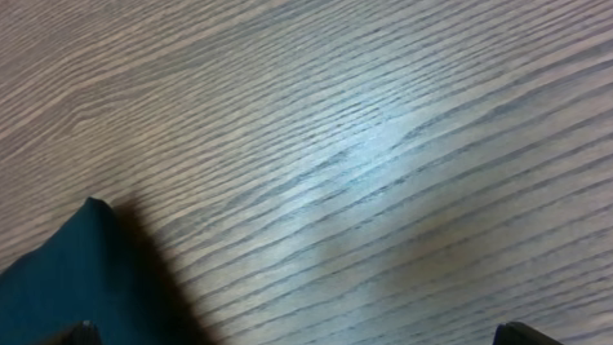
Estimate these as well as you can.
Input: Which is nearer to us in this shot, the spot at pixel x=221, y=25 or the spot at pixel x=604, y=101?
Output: The spot at pixel x=604, y=101.
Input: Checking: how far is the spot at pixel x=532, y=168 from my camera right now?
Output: Roughly 8.2 in.
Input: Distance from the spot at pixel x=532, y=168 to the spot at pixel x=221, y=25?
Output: Roughly 7.3 in.
